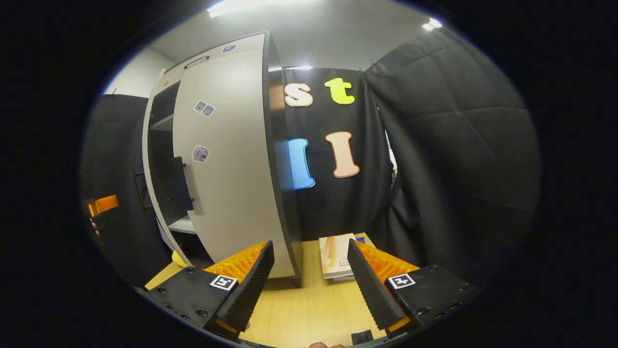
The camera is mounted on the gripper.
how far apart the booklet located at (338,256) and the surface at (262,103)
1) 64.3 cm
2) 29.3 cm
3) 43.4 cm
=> 1
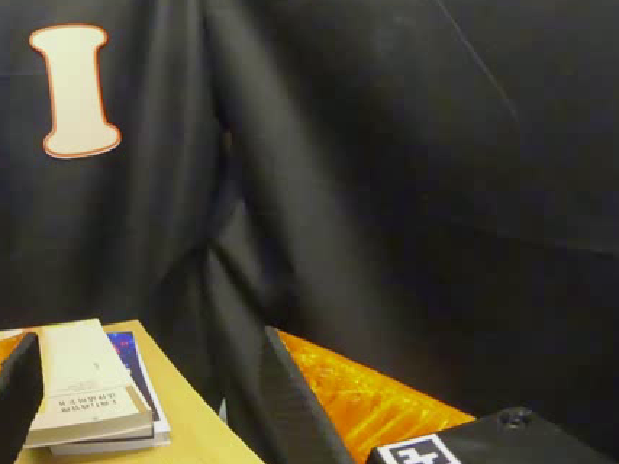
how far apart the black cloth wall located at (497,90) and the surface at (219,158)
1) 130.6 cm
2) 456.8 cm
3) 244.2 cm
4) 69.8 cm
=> 4
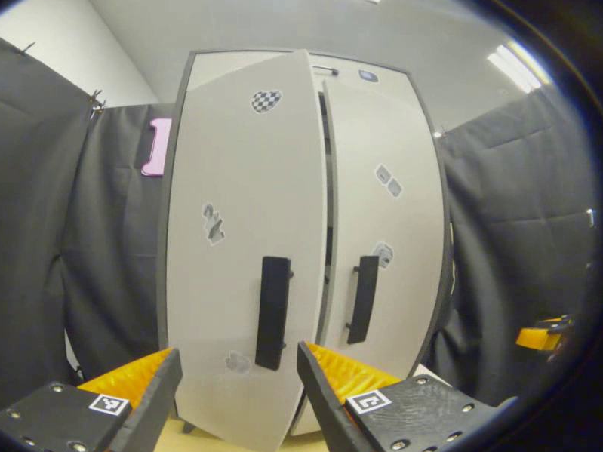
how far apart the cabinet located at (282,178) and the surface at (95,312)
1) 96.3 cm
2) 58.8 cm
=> 1
